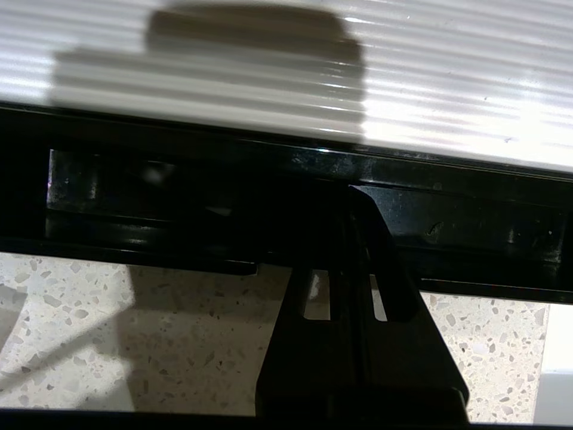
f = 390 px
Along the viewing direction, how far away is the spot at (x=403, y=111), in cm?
9.3 centimeters

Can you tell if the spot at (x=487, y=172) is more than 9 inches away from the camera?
no

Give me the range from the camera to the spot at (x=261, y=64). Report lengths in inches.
3.6 inches

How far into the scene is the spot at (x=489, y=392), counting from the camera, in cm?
17.3 centimeters

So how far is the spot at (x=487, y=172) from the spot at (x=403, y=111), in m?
0.027 meters

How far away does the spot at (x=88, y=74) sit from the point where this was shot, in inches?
3.5 inches

